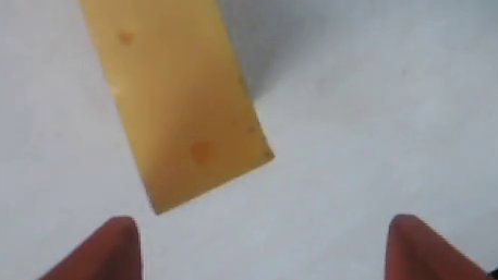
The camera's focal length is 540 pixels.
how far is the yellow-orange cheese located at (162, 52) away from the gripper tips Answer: ~5.2 centimetres
